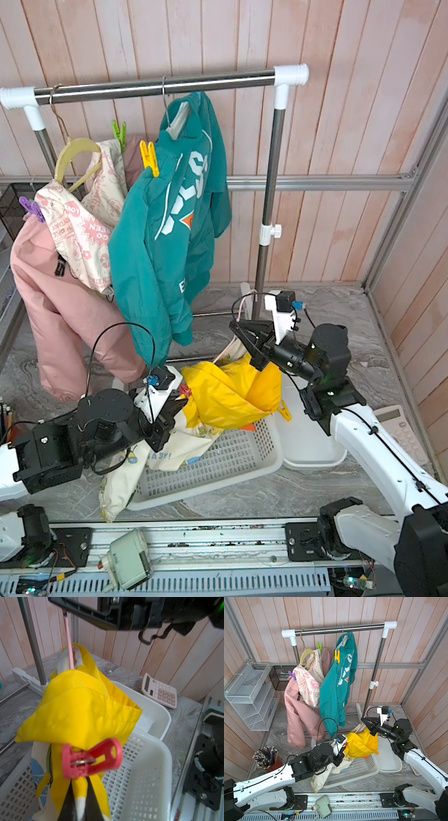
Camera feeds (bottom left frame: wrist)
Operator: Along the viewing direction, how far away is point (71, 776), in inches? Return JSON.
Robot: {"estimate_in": 2.6}
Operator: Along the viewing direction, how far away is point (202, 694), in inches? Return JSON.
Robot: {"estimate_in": 25.3}
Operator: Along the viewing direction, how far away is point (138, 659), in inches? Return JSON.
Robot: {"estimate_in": 27.1}
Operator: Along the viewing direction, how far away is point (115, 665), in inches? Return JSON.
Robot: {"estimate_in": 26.6}
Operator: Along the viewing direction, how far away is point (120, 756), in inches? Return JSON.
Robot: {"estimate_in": 2.6}
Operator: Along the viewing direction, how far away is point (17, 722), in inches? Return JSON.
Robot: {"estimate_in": 13.9}
